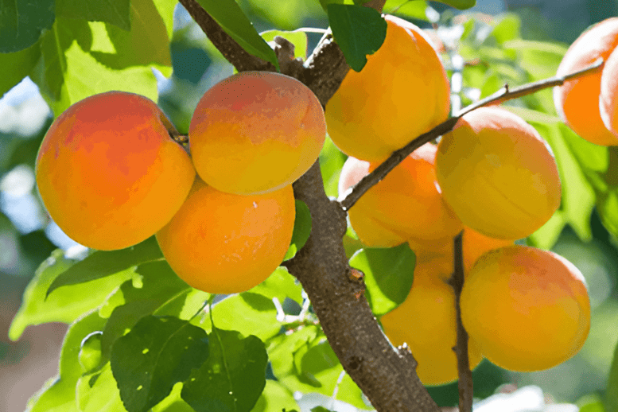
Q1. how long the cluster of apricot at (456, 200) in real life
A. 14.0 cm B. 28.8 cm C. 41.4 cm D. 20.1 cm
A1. A

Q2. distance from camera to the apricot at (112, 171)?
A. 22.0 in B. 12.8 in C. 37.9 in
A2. B

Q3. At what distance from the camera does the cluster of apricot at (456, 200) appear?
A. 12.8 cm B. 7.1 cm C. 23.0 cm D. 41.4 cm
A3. D

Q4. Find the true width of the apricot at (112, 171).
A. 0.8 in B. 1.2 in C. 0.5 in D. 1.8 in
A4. D

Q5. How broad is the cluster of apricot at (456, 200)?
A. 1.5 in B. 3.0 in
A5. B

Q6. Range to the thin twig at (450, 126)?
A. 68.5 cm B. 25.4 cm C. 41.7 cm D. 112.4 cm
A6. C

